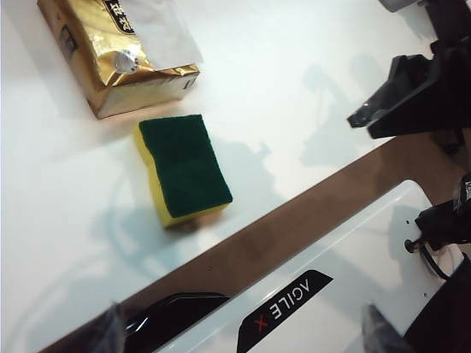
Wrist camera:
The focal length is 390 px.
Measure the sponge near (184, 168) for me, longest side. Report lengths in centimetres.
10.4 centimetres
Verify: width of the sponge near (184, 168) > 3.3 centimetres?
Yes
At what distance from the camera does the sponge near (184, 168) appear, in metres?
0.390 metres
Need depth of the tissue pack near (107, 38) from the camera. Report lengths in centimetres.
35.8 centimetres
